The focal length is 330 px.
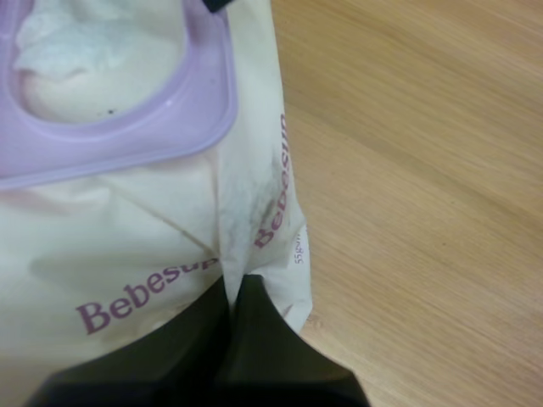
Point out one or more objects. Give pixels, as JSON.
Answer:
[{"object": "white wipe", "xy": [76, 50]}]

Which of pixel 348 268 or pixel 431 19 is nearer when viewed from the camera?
pixel 348 268

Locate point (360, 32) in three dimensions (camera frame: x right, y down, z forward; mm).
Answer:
(61, -125, 240)

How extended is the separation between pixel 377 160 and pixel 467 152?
67 mm

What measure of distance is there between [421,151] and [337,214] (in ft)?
0.248

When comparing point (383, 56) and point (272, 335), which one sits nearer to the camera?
point (272, 335)

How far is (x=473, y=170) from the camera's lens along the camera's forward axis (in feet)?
0.675

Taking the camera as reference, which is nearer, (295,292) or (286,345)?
(286,345)

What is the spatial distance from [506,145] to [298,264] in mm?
177

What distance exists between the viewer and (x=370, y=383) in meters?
0.143

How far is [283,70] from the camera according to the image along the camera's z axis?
209 mm

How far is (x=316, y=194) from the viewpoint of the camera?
0.579ft

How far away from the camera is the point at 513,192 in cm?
20.5

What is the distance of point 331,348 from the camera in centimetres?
14.6

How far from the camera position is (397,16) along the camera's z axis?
0.847 feet

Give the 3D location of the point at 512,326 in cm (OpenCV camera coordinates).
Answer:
(12.0, 6.3, 16.7)

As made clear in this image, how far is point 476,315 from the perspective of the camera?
0.166 m

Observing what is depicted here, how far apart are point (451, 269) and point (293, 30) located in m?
0.182
